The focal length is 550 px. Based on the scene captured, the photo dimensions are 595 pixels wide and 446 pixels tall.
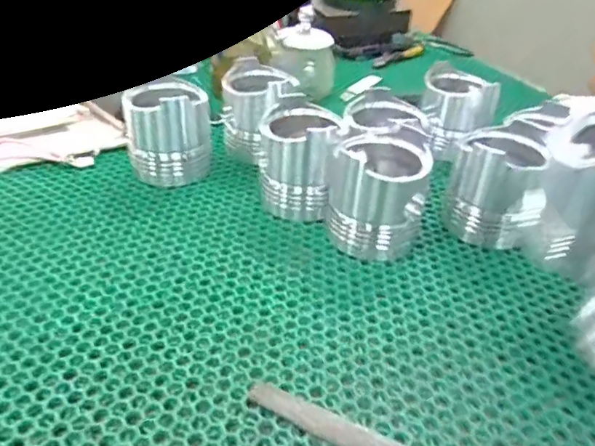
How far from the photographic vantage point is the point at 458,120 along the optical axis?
0.64m

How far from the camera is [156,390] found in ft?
1.17

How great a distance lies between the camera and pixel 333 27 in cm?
104.2

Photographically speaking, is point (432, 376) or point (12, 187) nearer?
point (432, 376)

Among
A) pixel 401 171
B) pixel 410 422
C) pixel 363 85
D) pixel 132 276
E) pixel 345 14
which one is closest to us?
pixel 410 422

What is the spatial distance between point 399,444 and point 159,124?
37.2 cm

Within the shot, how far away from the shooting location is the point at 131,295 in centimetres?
42.8

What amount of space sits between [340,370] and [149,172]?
1.005 feet

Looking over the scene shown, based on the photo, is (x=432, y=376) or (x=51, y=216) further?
(x=51, y=216)

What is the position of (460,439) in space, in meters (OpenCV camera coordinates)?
(0.101, 0.135, 0.339)

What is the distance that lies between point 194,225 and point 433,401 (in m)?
0.26

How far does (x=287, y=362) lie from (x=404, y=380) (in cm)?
8.1

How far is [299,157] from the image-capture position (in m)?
0.51

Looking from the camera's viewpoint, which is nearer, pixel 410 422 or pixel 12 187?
pixel 410 422

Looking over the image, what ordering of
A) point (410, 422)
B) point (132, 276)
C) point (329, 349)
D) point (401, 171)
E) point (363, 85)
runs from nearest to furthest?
1. point (410, 422)
2. point (329, 349)
3. point (132, 276)
4. point (401, 171)
5. point (363, 85)

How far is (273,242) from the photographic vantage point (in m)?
0.49

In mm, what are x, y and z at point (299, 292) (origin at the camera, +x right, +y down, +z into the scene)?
(1, 56, 443)

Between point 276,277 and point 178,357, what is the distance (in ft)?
0.36

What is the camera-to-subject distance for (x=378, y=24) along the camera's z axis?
1019 mm

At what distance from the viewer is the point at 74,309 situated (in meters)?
0.41

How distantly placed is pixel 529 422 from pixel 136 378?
0.851 ft

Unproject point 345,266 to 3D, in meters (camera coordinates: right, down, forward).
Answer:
(0.041, 0.038, 0.474)

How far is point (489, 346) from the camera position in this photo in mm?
404
